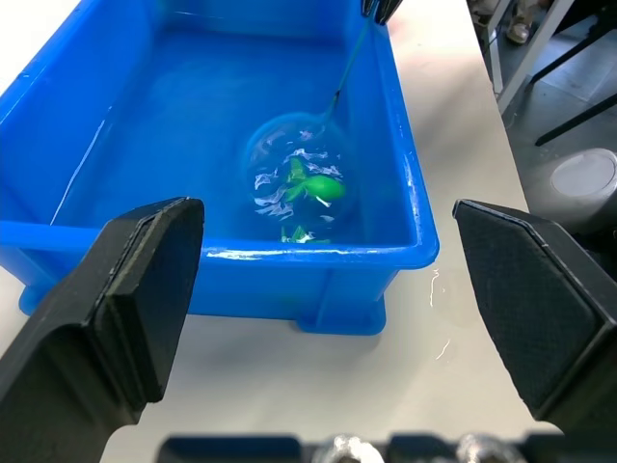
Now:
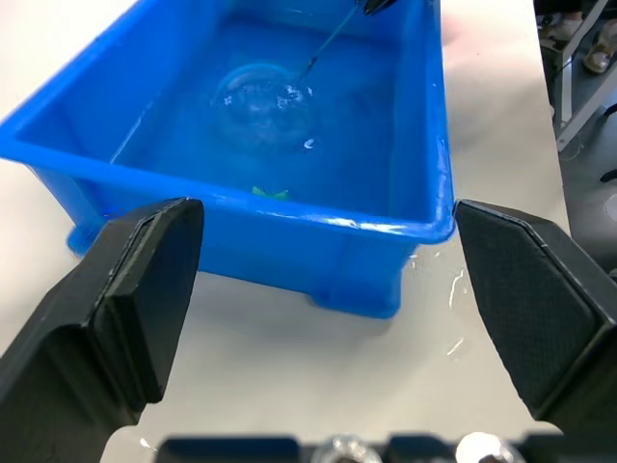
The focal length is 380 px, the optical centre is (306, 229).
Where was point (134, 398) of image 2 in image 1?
on the gripper
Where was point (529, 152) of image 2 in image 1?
[482, 140]
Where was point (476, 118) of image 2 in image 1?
[428, 110]
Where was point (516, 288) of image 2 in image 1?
on the gripper
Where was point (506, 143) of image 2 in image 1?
[459, 133]
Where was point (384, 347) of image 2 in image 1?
[375, 362]
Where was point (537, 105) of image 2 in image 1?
[482, 91]
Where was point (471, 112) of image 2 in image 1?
[422, 105]
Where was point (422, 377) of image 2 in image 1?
[417, 386]
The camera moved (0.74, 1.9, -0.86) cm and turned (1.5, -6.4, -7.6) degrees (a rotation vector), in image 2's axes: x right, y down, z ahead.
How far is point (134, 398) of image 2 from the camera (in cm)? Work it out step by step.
Same point in image 1: it moves with the camera, so can't triangulate
Depth: about 6.5 cm
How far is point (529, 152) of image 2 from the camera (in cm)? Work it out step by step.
Same point in image 1: (482, 140)
Lens distortion: small
Without the rotation = (482, 140) rotated by (-1.5, 6.4, 7.6) degrees = (546, 173)
Shift in y = 173 - 152 = 21 px
Pixels from centre = 173 - 229 = -56 px
Depth = (focal length * move down - pixels from centre * move ahead) / shift = (380 * 1.9 - (-56) * (-0.86)) / 21 = (722 - 48.16) / 21 = 673.84 / 21 = 32.1 cm
